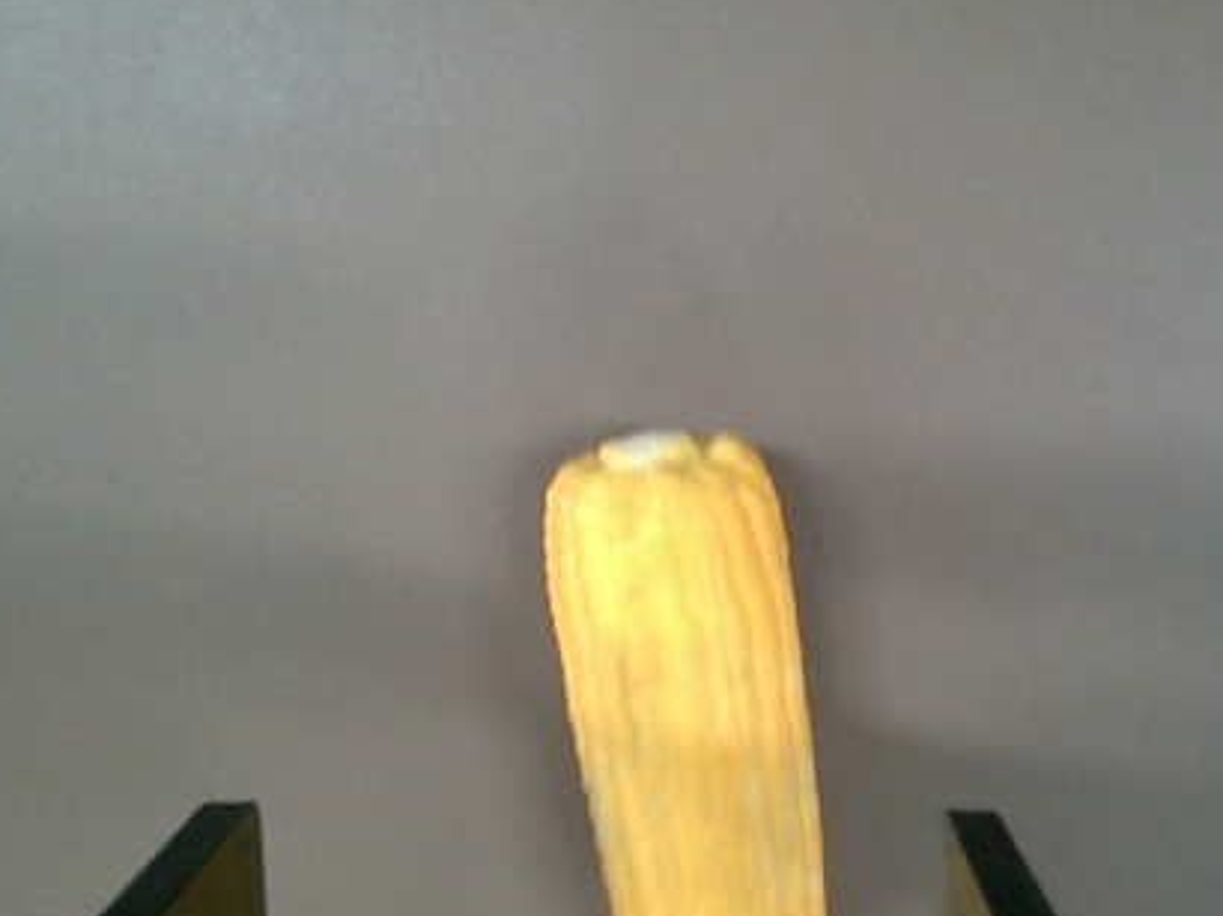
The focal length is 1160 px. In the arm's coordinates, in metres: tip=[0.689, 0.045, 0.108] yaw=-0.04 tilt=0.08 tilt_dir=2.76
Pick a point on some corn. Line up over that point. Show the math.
Corn: at (669, 583)
Going straight down, the gripper lands at: (655, 685)
Gap right in the image ≈ 0.003 m
Gap up in the image ≈ 0.021 m
Image right, in the arm's axes = (cos(yaw), sin(yaw)) = (cos(-0.04), sin(-0.04)) = (0.999, -0.040)
Image up, in the arm's axes = (-sin(yaw), cos(yaw)) = (0.040, 0.999)
Move = gap right × image right + gap up × image up = 0.003 × (0.999, -0.040) + 0.021 × (0.040, 0.999) = (0.004, 0.021) m
Goal = tip + move = (0.689, 0.045) + (0.004, 0.021) = (0.693, 0.066) m
Distance to move = √(0.004² + 0.021²) = 0.021 m
Lined up before moving (within 0.02 m)? 0.021 ≥ 0.02, so no
